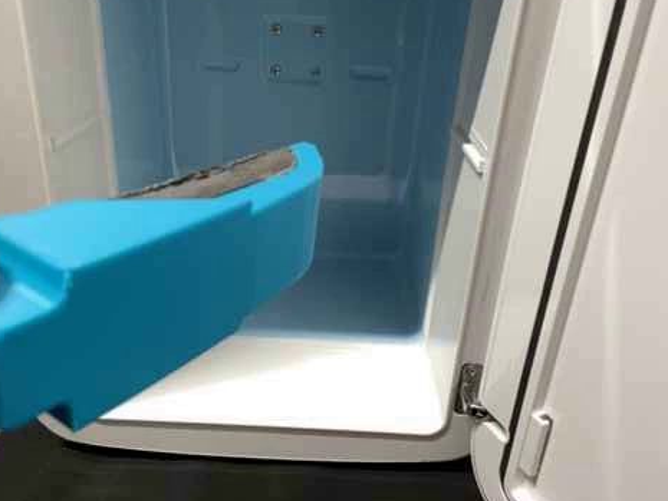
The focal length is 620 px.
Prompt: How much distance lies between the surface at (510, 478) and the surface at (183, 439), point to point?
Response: 18.5 cm

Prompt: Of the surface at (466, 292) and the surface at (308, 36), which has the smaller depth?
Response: the surface at (466, 292)

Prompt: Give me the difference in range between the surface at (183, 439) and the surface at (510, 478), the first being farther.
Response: 5.0 cm

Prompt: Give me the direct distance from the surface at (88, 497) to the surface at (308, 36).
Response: 32.5 cm

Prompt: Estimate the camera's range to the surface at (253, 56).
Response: 44.6 cm

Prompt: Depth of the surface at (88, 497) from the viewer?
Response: 35.2 cm

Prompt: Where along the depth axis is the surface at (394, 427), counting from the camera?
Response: 37.2 cm

